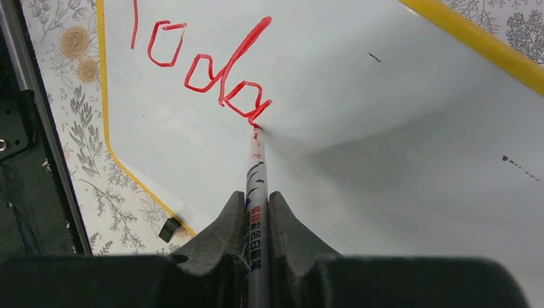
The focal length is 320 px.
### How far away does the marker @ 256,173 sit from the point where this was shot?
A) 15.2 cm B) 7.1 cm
A

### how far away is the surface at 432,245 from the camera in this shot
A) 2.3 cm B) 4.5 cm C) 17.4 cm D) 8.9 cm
C

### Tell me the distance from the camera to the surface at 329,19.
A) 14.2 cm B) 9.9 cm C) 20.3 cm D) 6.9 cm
A

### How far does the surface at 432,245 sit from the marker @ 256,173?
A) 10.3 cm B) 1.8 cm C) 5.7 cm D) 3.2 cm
A

